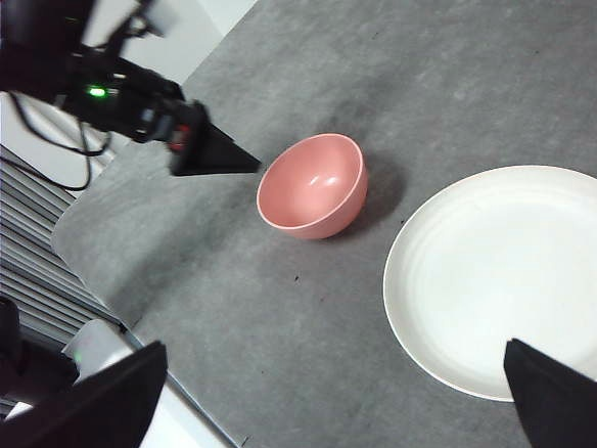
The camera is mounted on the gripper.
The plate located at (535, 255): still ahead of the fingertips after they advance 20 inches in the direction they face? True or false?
False.
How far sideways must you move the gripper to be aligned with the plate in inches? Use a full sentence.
Compared with the fingertips, the plate sits off to the side by 6.3 inches right.
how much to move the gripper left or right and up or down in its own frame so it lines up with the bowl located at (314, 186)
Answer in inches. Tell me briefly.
Move 0.9 inches left and 2.2 inches down.
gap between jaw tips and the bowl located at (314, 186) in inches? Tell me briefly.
Measured from the fingertips, the bowl is 16.1 inches away.
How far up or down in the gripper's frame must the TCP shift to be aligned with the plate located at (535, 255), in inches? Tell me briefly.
You'd move 2.8 inches down.
